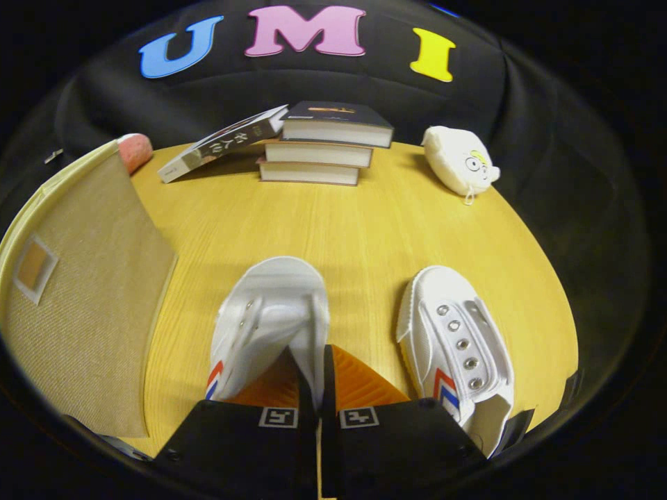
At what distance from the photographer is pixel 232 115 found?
525 millimetres

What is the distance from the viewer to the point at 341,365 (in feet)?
0.36

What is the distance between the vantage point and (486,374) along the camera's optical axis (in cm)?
10.7

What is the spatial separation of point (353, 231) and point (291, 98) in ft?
1.84

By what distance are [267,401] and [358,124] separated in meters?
0.36

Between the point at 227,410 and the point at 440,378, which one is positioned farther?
the point at 440,378

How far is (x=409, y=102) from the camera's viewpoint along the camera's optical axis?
56.0cm

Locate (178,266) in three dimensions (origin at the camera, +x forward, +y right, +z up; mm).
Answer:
(228, -185, -21)

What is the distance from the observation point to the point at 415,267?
245 mm

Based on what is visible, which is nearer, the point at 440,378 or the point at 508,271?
the point at 440,378

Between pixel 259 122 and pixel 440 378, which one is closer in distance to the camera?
pixel 440 378

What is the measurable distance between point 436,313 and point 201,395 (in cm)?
21.4

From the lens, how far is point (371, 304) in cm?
21.0

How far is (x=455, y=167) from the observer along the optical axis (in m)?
0.35

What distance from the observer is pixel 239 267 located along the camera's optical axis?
0.23 meters

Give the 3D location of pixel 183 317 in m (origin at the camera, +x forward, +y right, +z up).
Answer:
(0.183, -0.149, -0.076)

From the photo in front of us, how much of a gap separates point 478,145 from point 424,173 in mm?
146
